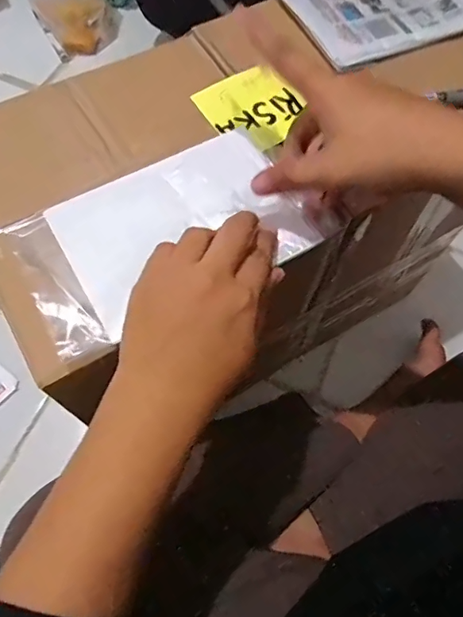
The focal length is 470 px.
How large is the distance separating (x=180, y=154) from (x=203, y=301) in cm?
14.3

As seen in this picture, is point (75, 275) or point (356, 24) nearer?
point (75, 275)

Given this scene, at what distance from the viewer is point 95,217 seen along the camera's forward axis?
31.3 centimetres

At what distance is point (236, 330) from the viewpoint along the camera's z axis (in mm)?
247

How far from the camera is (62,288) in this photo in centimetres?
29.4

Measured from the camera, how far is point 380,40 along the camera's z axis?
38.3 cm

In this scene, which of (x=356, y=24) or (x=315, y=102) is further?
(x=356, y=24)

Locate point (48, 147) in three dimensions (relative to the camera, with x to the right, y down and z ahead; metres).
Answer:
(-0.136, -0.120, 0.353)

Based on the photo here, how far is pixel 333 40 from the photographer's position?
38.4cm

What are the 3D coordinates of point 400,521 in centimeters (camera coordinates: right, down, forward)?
(15.5, 19.5, 43.5)

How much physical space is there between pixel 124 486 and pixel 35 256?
0.160 metres

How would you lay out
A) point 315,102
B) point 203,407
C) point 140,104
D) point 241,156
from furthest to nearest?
point 140,104 → point 241,156 → point 315,102 → point 203,407

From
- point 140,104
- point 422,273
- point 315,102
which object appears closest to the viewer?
point 315,102

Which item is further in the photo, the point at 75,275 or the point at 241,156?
the point at 241,156

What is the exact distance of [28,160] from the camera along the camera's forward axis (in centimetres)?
34.5

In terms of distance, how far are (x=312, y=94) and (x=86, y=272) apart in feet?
0.555

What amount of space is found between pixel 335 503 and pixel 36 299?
0.385 m

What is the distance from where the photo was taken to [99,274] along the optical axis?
29.6 centimetres

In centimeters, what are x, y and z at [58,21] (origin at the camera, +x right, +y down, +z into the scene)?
(-30.3, -50.2, 82.9)

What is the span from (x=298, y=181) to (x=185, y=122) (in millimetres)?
139

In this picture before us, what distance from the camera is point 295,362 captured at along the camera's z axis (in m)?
0.645

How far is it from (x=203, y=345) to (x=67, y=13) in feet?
2.758

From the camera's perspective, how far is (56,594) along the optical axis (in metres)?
0.204
